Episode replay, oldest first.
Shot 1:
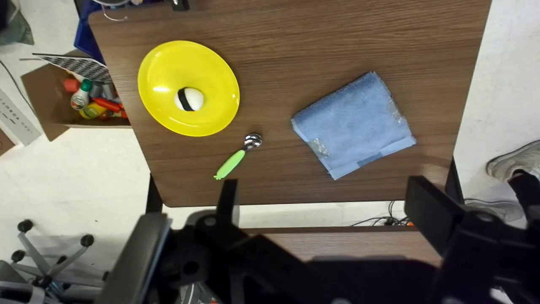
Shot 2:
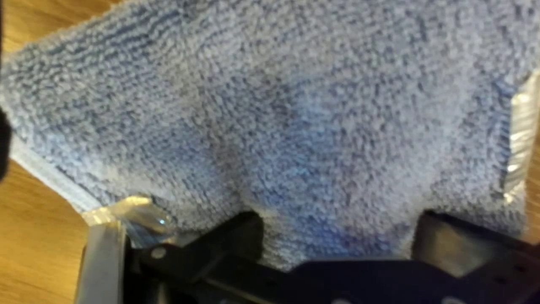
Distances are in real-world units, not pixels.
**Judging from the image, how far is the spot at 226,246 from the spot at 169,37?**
About 0.076 m.

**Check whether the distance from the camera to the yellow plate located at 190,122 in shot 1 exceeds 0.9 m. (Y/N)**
N.

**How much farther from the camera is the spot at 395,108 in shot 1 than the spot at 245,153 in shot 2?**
0.421 m.

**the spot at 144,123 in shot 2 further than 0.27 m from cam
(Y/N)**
N.

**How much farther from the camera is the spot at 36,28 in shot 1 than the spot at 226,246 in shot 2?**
1.219 m.

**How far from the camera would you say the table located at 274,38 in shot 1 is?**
About 0.522 m.

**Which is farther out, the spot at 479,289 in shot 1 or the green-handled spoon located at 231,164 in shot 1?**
The green-handled spoon located at 231,164 in shot 1.

